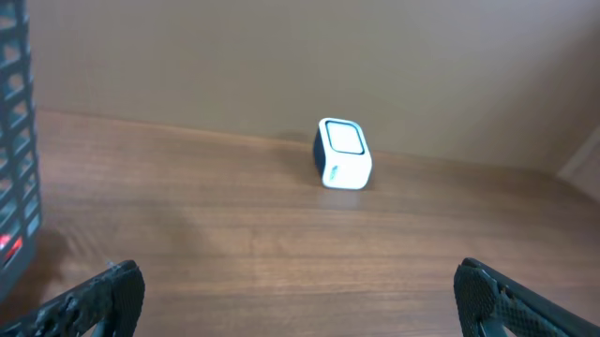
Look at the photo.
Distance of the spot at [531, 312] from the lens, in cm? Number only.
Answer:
6.7
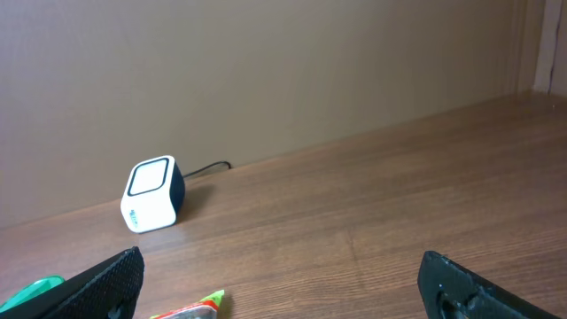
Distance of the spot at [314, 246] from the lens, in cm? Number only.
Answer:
36.0
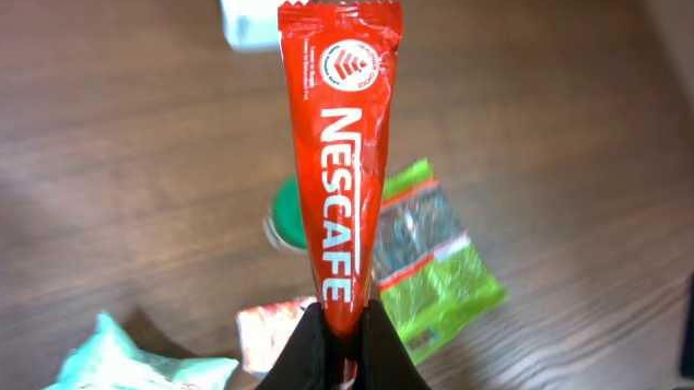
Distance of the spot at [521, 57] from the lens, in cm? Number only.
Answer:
54.6
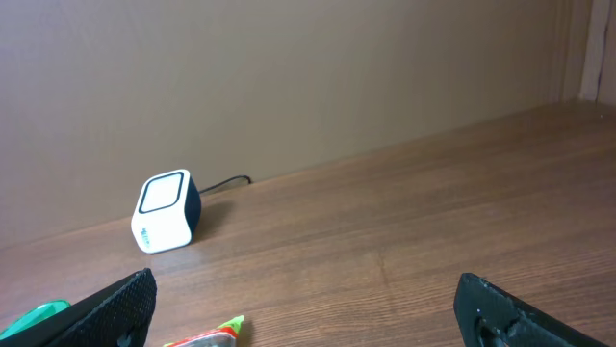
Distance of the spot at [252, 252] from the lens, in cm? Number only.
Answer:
43.3
